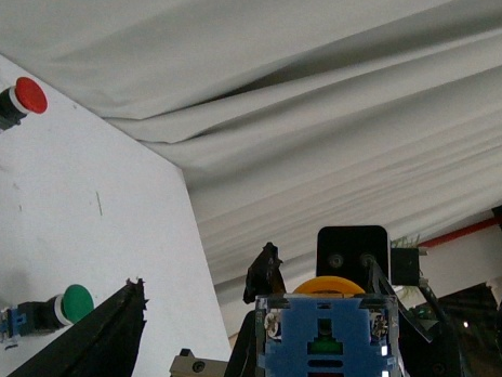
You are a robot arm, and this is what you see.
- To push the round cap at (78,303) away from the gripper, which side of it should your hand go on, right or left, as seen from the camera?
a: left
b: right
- b: right
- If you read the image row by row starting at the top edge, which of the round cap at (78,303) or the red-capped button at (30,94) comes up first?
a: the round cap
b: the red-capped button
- b: the red-capped button
